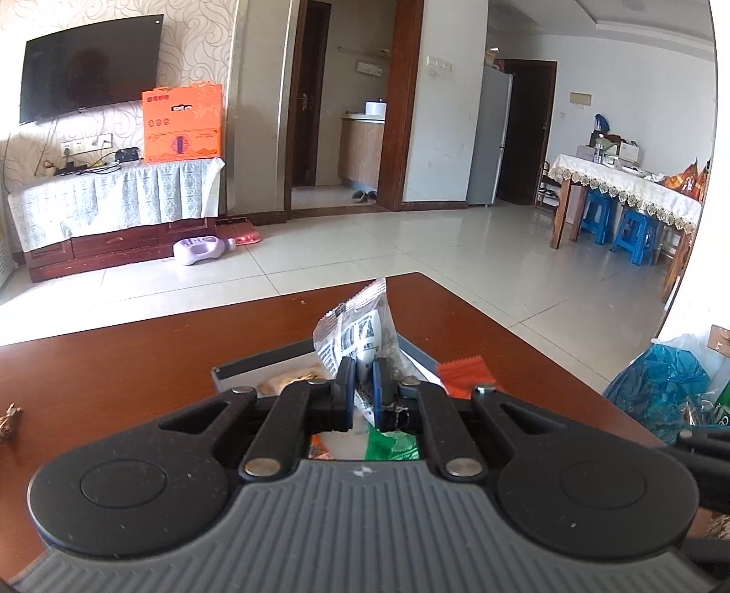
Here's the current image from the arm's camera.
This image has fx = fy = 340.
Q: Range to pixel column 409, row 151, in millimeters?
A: 2678 millimeters
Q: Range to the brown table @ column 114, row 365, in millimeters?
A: 284 millimeters
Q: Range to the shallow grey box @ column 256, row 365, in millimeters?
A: 277 millimeters
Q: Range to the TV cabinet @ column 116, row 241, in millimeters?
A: 1431 millimeters
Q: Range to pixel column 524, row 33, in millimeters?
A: 3517 millimeters
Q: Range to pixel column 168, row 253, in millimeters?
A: 1622 millimeters
